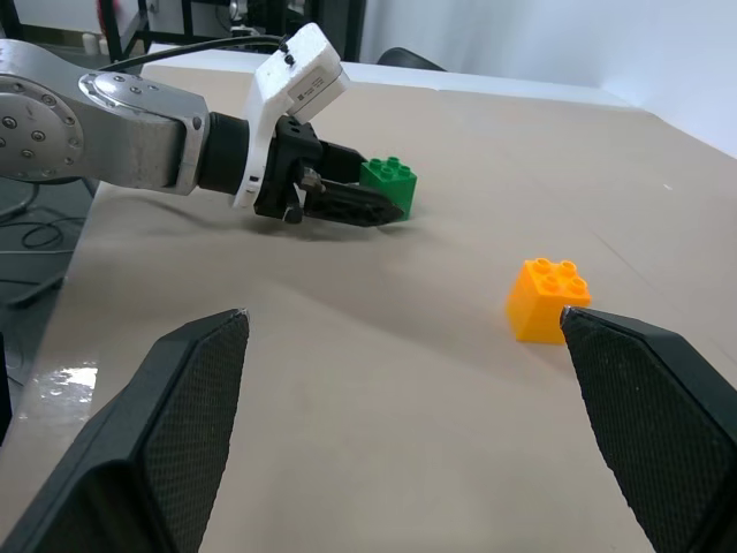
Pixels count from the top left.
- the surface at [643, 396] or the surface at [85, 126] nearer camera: the surface at [643, 396]
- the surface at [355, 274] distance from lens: 28.4 cm
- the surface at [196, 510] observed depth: 6.9 cm
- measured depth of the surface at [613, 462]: 8.1 cm
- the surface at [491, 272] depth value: 31.0 cm
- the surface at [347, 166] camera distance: 32.5 cm
